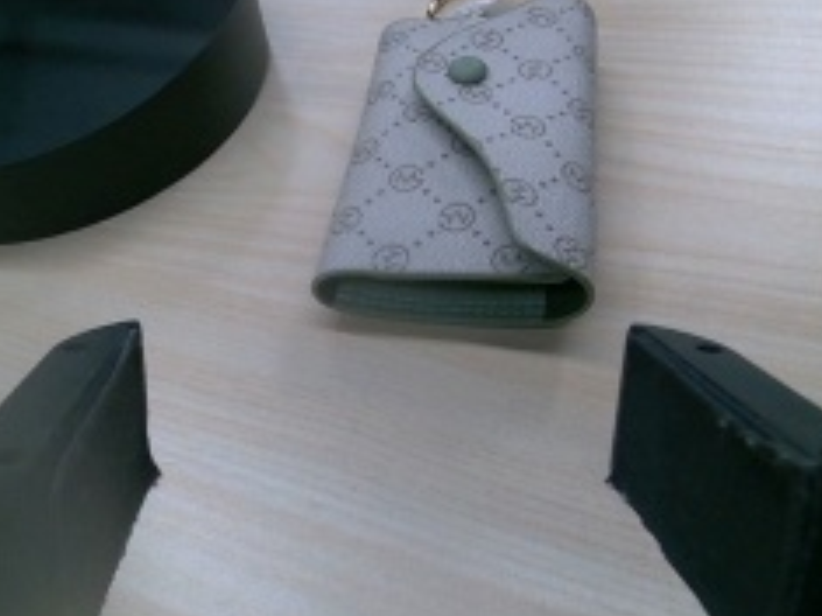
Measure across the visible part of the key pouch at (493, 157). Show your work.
Real span ≈ 5.9 cm
Edges: (354, 151), (591, 162)
Span in pixels = sqrt((591 - 354)^2 + (162 - 151)^2) = 237 px
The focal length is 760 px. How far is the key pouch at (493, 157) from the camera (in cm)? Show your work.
Depth = focal length * real span / span in pixels = 760 * 5.9 / 237 = 18.9 cm
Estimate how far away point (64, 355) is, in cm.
9.2
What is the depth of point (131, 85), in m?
0.267
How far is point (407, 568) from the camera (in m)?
0.152
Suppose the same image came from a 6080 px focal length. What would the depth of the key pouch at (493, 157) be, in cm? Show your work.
Depth = focal length * real span / span in pixels = 6080 * 5.9 / 237 = 151.4 cm
